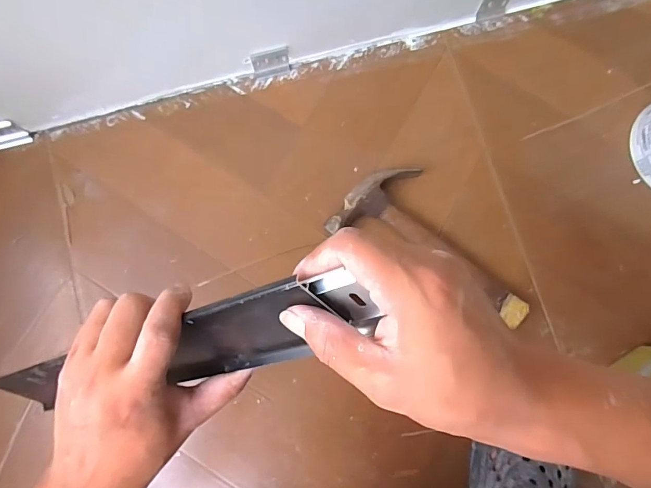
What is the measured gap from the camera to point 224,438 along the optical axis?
0.550 metres

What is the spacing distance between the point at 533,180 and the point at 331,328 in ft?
1.659

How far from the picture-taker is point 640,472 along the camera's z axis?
0.192 meters

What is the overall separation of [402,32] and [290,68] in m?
0.181

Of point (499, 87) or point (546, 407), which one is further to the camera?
point (499, 87)

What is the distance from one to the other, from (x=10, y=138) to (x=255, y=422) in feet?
1.691

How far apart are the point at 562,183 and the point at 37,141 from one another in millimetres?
757

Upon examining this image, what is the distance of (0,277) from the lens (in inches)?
22.80

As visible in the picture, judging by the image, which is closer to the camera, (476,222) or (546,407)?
(546,407)

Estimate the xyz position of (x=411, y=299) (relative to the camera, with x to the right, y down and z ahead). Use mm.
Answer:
(39, 24, 181)

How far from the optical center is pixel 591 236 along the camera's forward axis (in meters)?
0.565

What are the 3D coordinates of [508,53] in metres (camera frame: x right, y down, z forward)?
(0.279, -0.289, 0.594)

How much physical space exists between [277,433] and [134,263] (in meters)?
0.296

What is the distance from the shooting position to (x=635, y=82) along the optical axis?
0.585 m

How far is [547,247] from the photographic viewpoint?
0.569 meters

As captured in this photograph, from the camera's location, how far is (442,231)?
57.0cm

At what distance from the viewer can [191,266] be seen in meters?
0.571

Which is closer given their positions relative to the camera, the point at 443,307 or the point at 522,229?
the point at 443,307

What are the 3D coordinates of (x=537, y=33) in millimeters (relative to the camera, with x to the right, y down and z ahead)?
(328, -325, 600)

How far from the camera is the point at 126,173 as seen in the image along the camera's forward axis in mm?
591

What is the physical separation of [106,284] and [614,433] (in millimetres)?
571
